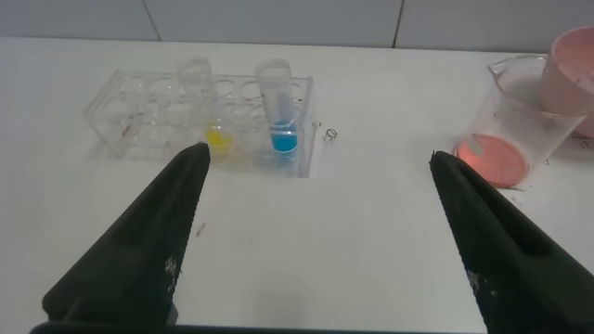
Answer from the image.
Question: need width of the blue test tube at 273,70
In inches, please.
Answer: 1.1

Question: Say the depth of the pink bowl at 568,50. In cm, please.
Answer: 35.4

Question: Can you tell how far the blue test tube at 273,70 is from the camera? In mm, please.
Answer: 264

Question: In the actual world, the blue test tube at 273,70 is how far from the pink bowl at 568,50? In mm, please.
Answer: 359

